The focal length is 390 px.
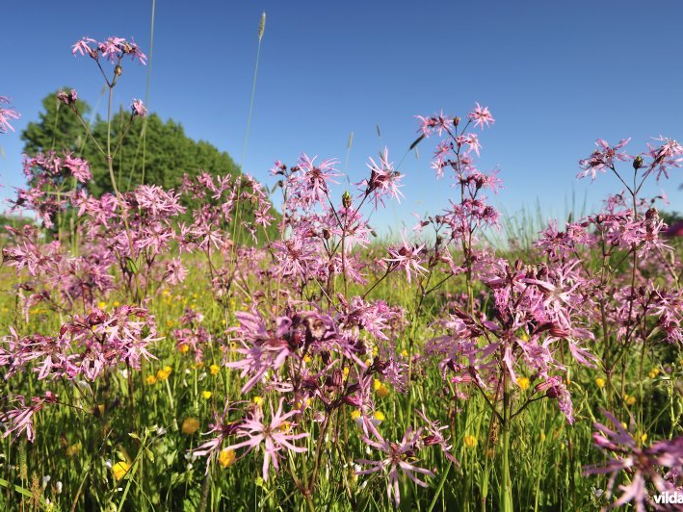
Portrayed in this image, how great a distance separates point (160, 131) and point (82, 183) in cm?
3985

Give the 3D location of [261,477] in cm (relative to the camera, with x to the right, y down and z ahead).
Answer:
(-41, 113, 197)

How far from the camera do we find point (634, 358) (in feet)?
13.8

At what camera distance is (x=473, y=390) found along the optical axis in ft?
8.62

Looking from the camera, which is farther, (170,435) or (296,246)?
(170,435)

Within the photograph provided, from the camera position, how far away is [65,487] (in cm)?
220

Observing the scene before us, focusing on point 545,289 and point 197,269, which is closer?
point 545,289

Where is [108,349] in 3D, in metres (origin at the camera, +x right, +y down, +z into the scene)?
(-1.18, 0.48, 1.97)

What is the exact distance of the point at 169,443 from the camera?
2622mm

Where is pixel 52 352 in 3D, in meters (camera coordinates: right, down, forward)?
(-1.48, 0.50, 1.99)

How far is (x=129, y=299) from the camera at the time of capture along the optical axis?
3.28m

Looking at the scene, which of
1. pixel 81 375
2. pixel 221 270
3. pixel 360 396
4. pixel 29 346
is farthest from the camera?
pixel 221 270

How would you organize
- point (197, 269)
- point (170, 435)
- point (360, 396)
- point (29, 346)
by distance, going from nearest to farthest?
point (360, 396), point (29, 346), point (170, 435), point (197, 269)

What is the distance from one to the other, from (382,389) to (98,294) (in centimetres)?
288

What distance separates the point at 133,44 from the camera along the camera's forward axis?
3000 millimetres

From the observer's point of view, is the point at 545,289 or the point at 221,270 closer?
the point at 545,289

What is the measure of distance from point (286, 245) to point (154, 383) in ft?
6.60

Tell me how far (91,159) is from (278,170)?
37.7 meters

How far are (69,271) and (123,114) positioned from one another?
4.50 feet

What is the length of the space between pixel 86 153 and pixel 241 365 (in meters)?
37.1

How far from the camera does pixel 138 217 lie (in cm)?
315

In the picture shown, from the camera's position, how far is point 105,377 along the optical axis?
2030 millimetres

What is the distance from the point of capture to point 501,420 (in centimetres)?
137
